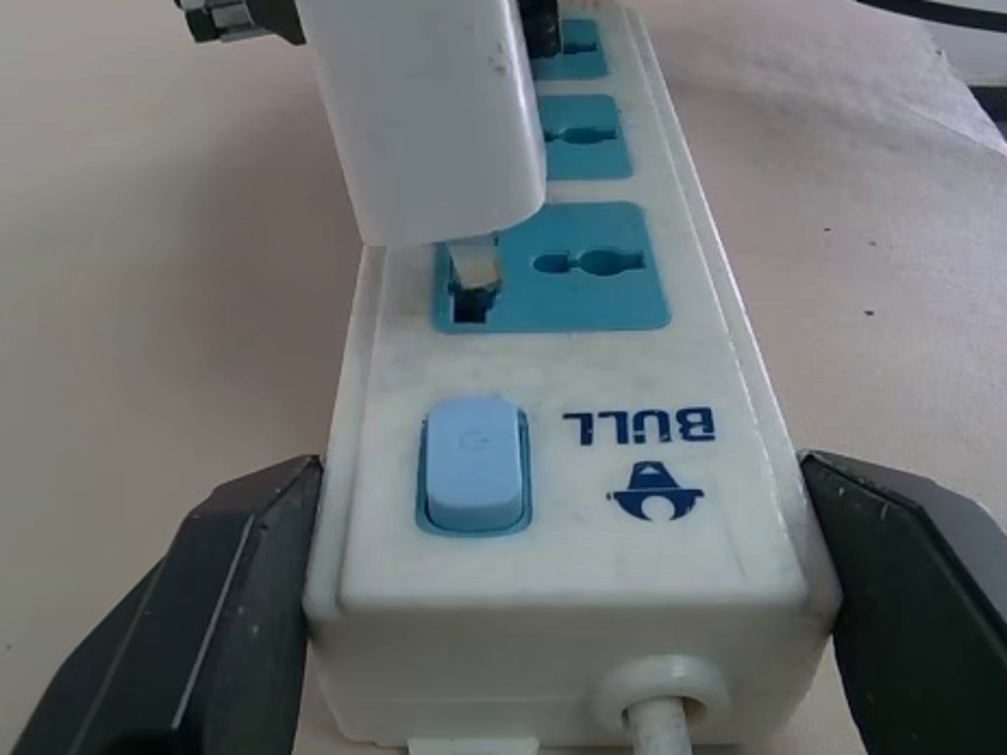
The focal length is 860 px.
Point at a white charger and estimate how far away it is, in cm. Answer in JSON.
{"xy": [425, 62], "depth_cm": 9.4}
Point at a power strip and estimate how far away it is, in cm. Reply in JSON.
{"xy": [560, 475], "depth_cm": 10.0}
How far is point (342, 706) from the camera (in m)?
0.101
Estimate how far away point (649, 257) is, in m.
0.130
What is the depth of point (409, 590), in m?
0.089
